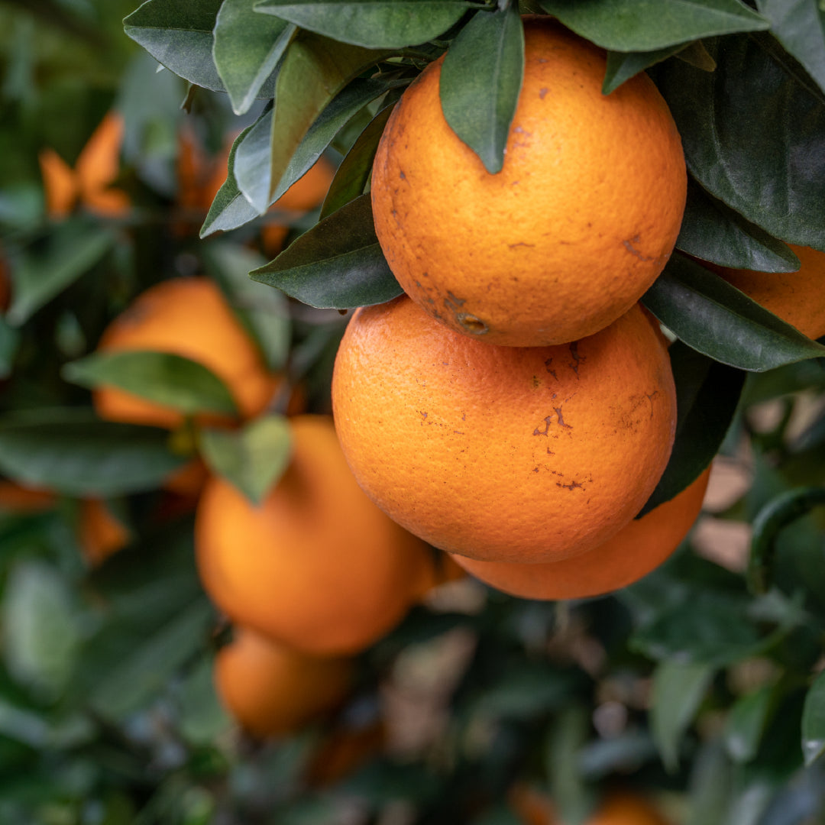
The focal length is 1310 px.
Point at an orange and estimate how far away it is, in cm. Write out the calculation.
Location: (503, 432)
Endpoints: (332, 408), (669, 452)
Size in the image = sqrt((669 - 332)^2 + (452 - 408)^2) = 340 px
Real size: about 8.4 cm
Depth = focal length * real size / size in the image = 1310 * 8.4 / 340 = 32.4 cm
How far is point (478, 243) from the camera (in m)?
0.287
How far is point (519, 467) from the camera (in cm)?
32.2
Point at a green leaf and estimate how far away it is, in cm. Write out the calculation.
Location: (296, 111)
Endpoints: (244, 195), (338, 43)
Size in the image = sqrt((338 - 244)^2 + (195 - 43)^2) = 179 px
Real size: about 4.0 cm
Depth = focal length * real size / size in the image = 1310 * 4.0 / 179 = 29.3 cm
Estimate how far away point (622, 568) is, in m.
0.371
